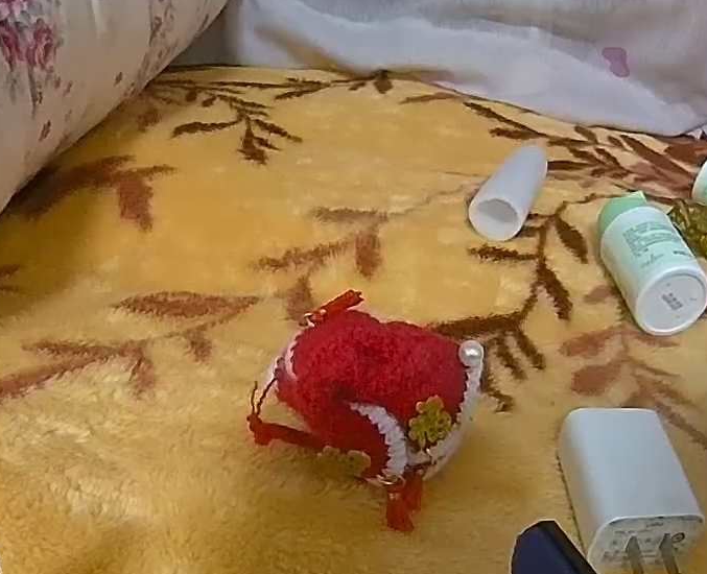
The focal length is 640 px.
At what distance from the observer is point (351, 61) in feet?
2.061

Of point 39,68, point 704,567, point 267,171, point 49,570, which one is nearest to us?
point 49,570

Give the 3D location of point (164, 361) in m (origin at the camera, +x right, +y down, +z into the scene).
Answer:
(-0.073, 0.028, 0.239)

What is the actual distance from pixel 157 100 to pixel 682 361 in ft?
1.465

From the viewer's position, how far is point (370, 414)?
6.82 inches

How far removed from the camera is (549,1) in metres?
0.574

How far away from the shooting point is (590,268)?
35.7cm

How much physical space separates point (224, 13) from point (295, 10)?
84 millimetres

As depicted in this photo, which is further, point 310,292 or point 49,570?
point 310,292

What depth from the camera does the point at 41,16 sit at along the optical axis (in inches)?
10.64

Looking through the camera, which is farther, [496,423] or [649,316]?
[649,316]

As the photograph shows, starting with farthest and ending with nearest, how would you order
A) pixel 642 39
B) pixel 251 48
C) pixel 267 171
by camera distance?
pixel 251 48, pixel 642 39, pixel 267 171

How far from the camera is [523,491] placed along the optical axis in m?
0.197

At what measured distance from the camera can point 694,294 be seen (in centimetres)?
30.4

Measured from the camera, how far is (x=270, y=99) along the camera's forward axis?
0.555 metres

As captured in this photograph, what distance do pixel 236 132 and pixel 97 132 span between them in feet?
0.346

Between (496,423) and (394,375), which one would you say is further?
(496,423)

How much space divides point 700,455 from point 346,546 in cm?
14.7

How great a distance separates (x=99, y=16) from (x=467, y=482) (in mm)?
310

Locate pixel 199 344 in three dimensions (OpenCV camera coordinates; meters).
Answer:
(-0.061, 0.023, 0.252)

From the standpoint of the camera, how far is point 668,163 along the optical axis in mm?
533

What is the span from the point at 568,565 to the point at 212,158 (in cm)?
36.1

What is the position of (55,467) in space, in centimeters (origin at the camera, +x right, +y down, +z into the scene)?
(-9.2, 5.5, 17.9)
